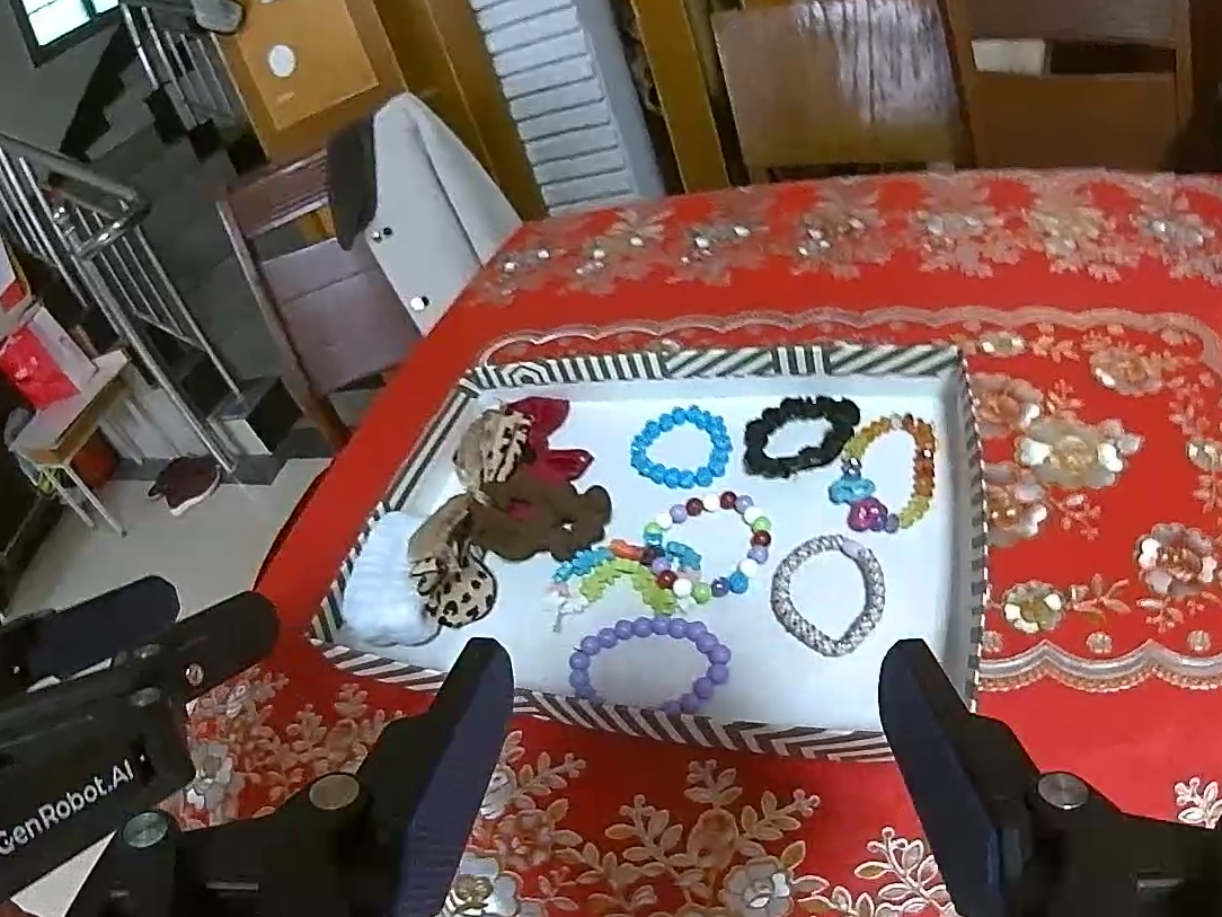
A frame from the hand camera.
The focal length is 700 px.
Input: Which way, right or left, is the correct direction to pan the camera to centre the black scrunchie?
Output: right
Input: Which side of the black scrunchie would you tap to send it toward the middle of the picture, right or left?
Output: right
